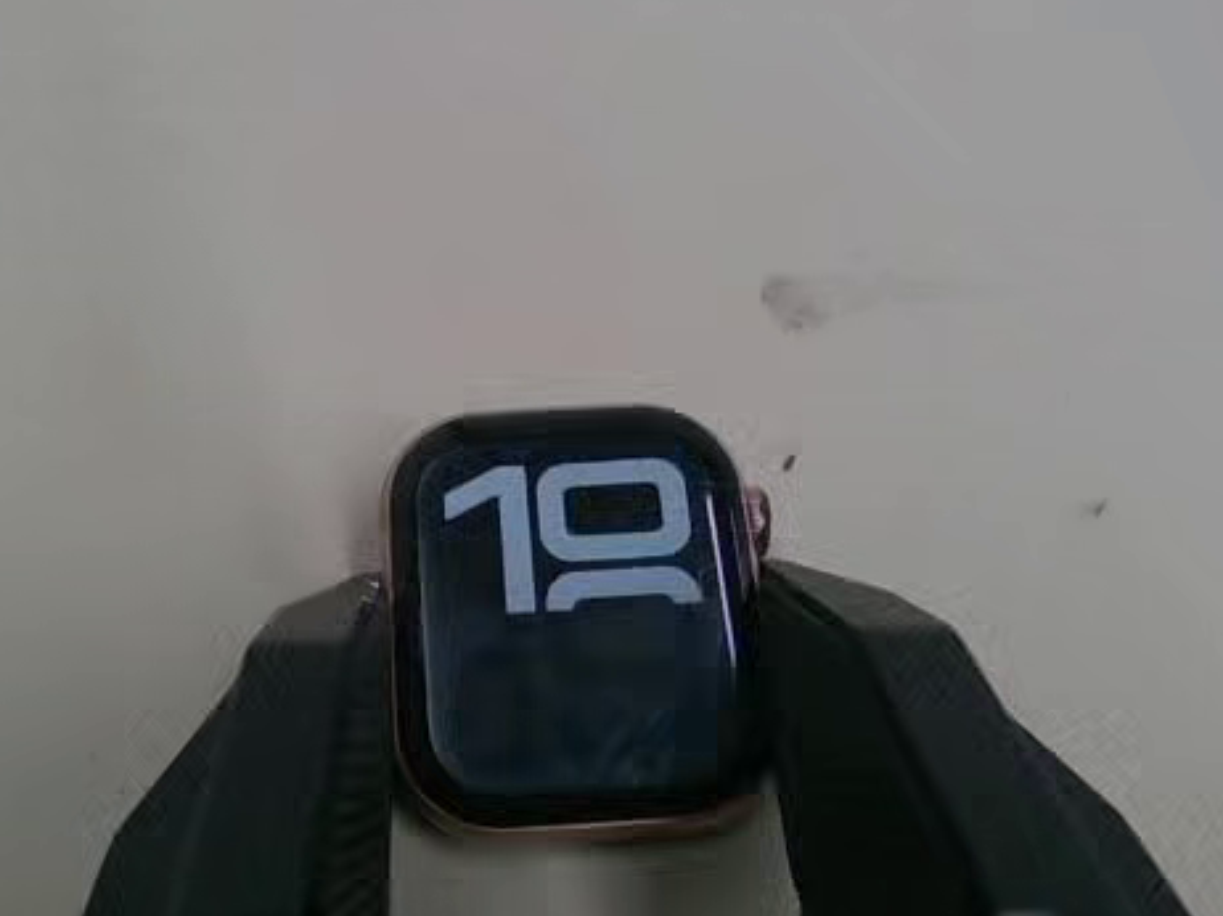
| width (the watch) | 0.033 m |
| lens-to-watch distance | 0.096 m |
